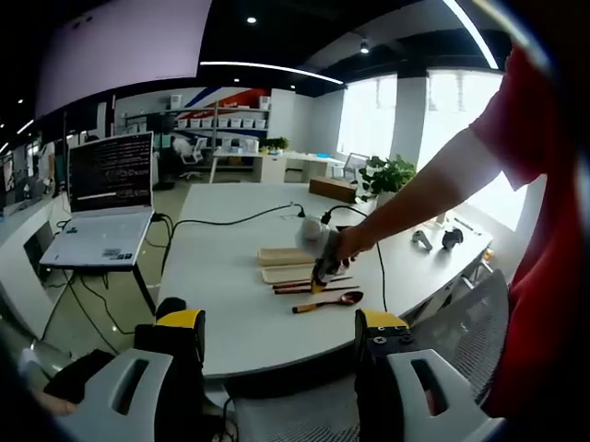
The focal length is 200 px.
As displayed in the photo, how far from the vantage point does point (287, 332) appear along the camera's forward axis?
349mm

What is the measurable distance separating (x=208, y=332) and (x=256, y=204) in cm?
73.4

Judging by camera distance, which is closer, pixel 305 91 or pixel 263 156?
pixel 263 156

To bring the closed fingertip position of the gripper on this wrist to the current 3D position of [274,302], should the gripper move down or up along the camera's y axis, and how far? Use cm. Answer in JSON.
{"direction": "down", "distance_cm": 13.5}

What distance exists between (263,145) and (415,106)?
338.8 cm

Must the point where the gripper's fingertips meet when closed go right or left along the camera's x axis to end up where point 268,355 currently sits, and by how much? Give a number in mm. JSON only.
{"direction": "left", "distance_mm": 33}

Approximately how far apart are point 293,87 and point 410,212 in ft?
23.119

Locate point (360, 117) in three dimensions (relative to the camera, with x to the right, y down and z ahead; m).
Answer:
(1.826, -2.645, 4.157)

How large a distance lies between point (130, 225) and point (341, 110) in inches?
228.78

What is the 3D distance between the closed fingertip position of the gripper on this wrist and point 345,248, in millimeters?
268

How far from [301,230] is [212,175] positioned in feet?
13.930

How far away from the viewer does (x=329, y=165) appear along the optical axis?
4.366m

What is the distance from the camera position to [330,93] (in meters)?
5.166

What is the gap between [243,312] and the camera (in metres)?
0.382

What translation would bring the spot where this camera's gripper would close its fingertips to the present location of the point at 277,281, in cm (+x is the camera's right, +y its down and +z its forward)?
(-2.5, 10.3, 36.7)

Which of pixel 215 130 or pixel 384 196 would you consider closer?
pixel 384 196

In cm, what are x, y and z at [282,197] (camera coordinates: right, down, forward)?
(-3.5, -14.6, 114.6)

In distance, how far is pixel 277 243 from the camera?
0.664 m

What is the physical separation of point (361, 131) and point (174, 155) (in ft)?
16.642

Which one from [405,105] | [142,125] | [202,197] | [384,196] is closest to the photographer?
[202,197]

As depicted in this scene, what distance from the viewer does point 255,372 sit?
267mm

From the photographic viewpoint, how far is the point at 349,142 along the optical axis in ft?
15.427

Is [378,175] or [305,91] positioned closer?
[378,175]

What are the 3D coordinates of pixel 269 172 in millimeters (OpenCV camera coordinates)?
(-399, -1053, 4031)

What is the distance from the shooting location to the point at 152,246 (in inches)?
74.64

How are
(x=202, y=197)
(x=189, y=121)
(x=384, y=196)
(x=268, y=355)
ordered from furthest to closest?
1. (x=189, y=121)
2. (x=384, y=196)
3. (x=202, y=197)
4. (x=268, y=355)

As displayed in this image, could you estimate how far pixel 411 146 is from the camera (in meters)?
2.747
